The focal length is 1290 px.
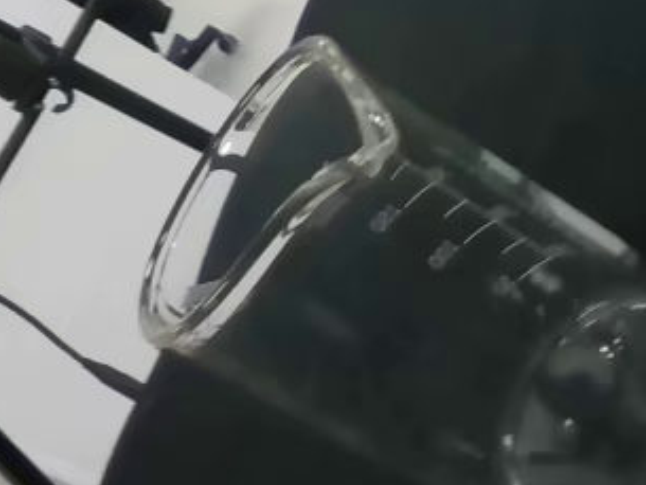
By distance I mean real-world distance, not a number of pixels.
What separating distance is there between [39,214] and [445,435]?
73.52 inches

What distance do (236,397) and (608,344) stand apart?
0.22m

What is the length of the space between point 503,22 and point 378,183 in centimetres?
22.3

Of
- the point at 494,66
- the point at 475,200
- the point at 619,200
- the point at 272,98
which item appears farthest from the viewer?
the point at 494,66

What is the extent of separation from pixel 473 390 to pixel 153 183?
6.450ft

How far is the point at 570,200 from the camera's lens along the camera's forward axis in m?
0.34

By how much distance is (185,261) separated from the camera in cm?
25.7

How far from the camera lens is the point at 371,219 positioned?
9.04 inches

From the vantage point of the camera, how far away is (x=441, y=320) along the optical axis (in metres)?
0.24

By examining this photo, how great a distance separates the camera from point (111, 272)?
2.06 m

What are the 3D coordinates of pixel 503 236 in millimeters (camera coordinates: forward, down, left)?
(250, -1, -35)

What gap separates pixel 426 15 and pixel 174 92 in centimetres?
223.9

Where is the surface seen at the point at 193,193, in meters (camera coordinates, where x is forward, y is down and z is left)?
(0.274, -0.010, 0.027)

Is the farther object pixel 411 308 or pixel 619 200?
pixel 619 200

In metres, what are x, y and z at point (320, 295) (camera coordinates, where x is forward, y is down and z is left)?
(0.232, 0.009, 0.000)

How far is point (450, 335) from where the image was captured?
24.6cm

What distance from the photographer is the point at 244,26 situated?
4.12 meters

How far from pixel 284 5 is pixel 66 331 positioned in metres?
2.08

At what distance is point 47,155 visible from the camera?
2.13 meters

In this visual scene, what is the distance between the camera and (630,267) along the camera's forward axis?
0.27 m

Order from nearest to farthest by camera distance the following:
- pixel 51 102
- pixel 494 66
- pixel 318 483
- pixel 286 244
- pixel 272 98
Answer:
pixel 286 244
pixel 272 98
pixel 318 483
pixel 494 66
pixel 51 102

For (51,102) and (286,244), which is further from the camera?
(51,102)

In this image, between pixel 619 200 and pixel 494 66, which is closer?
pixel 619 200
